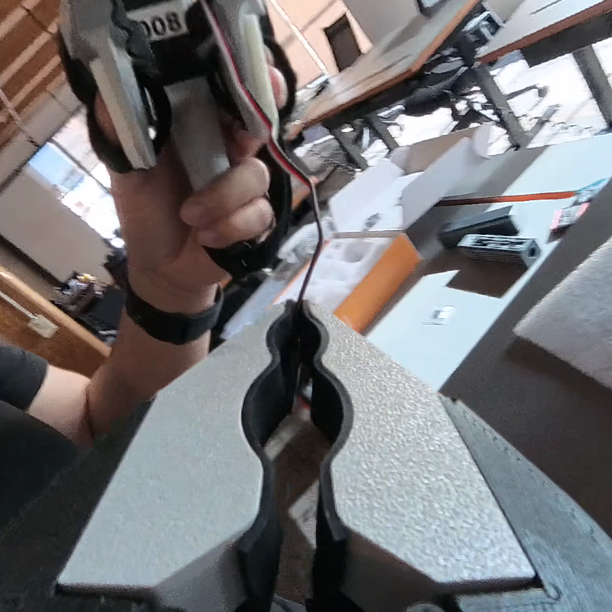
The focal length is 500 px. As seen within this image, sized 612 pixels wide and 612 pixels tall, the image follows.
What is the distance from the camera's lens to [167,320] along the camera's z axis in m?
0.325

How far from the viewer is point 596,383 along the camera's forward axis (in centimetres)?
22.5

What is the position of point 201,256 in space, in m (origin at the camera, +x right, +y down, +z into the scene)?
(-0.061, -0.025, 0.289)

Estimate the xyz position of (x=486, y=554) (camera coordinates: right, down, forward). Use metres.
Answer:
(0.024, 0.034, 0.065)

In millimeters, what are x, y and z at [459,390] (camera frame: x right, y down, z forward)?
(88, 52, 284)

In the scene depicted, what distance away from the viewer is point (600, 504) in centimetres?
18.6

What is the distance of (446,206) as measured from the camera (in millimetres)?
1273

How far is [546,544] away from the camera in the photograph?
6.6 centimetres

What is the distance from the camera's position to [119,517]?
70 millimetres

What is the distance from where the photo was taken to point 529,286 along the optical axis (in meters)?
0.305

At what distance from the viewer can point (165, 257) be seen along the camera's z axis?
0.960 ft

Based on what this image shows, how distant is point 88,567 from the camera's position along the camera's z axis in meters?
0.063
